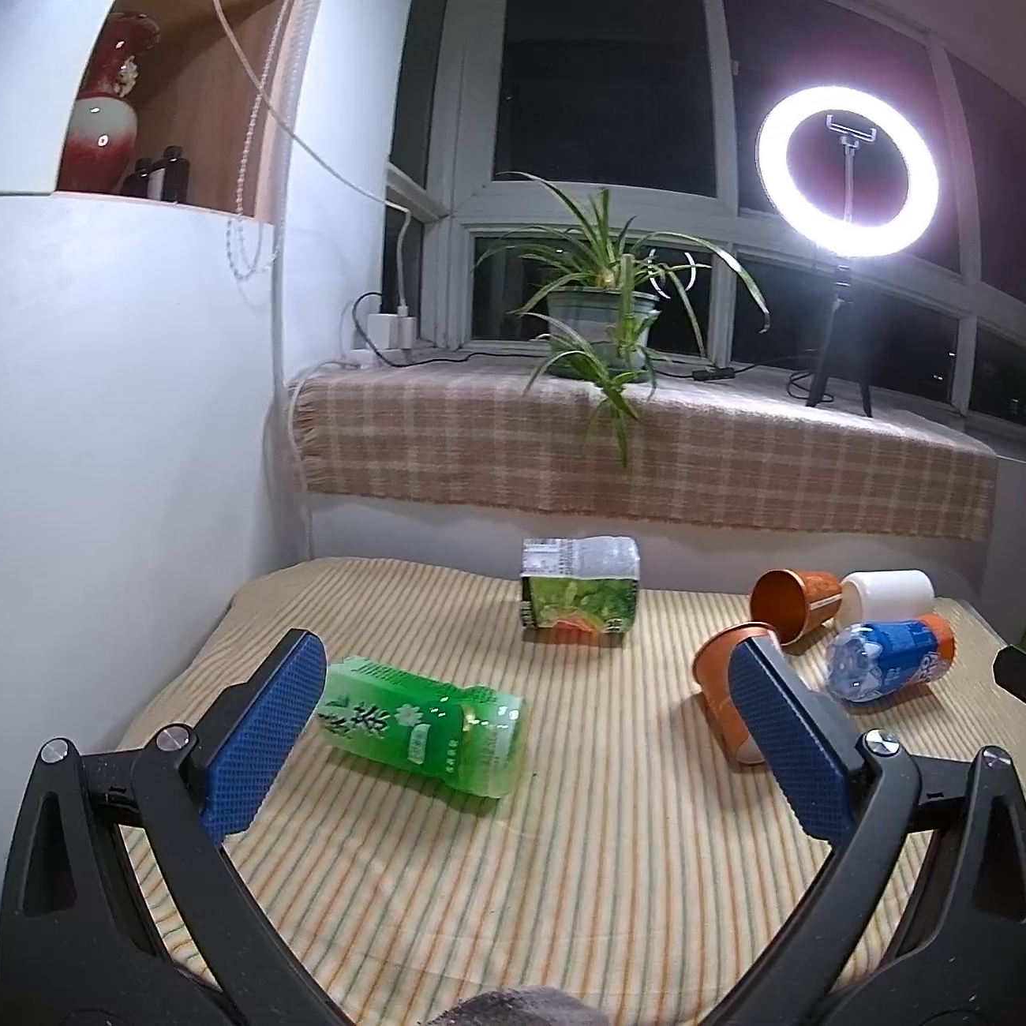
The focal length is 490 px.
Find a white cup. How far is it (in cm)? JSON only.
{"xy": [874, 597], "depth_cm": 36.5}
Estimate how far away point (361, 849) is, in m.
0.206
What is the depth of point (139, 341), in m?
0.304
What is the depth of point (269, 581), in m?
0.477
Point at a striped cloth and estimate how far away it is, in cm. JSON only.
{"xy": [641, 867], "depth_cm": 20.5}
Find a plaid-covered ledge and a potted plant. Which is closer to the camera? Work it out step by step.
Plaid-covered ledge: pixel (716, 454), depth ≈ 48.7 cm
Potted plant: pixel (593, 261), depth ≈ 56.8 cm
Depths: 48.7 < 56.8
Closer: plaid-covered ledge
